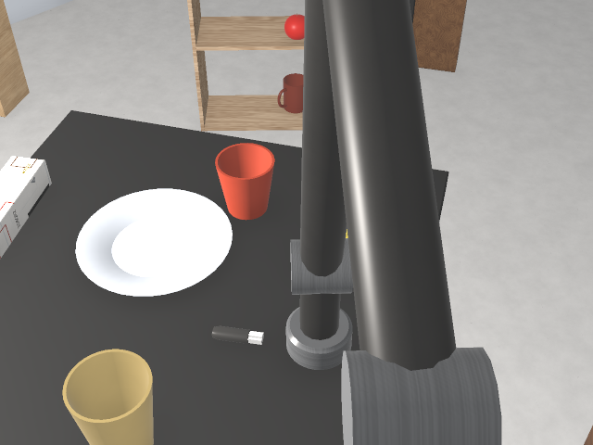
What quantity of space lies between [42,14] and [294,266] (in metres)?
2.783

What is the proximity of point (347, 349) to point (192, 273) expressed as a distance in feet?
0.690

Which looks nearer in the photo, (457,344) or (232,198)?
(232,198)

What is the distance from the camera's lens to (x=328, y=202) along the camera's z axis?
1.983 feet

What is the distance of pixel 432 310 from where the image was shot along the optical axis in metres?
0.311

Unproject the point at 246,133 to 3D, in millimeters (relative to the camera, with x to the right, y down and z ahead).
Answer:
(-167, -293, 2507)

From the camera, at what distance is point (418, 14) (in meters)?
2.669

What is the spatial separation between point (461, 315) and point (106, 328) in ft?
4.153

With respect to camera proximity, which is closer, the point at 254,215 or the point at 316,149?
the point at 316,149

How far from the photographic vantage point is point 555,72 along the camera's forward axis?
2782 mm

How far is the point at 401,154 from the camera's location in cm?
32.4

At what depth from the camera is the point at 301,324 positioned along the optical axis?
0.784 m

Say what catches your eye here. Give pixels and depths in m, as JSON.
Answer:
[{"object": "plate", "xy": [154, 242], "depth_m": 0.932}, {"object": "plug", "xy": [237, 335], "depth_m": 0.815}]

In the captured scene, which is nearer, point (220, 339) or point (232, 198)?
point (220, 339)

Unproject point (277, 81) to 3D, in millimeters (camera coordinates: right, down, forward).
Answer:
(-69, -512, 2746)

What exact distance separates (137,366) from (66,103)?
2.130m

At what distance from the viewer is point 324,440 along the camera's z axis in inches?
28.89

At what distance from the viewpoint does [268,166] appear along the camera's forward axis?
958mm
